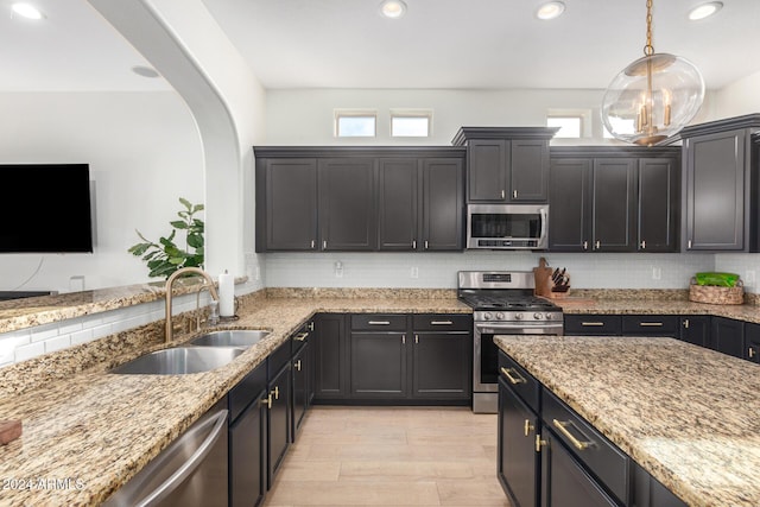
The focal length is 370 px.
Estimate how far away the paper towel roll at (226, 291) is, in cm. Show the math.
Edge pixels: (226, 270), (227, 318)
Actual span ≈ 34.4 cm
Span in the image = √((227 - 226)² + (318 - 270)²) = 48 px
Depth = focal length · actual span / span in the image = 370 · 34.4 / 48 = 265.2 cm
